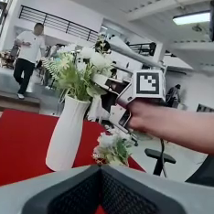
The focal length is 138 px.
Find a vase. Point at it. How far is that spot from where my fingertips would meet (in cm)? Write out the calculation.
Where the fingertips would meet: pixel (111, 160), depth ≈ 11.0 cm
Vase: pixel (64, 135), depth ≈ 38.2 cm
Ahead = object depth − fingertip depth = 38.2 − 11.0 = 27.2 cm
Right of the fingertips ≈ -11.5 cm
Down from the fingertips ≈ 5.9 cm
Distance = √(ahead² + right² + down²) = √(27.2² + (-11.5)² + 5.9²) = 30.1 cm
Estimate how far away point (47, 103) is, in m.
3.198
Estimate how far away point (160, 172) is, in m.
0.896
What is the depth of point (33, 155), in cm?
44.8
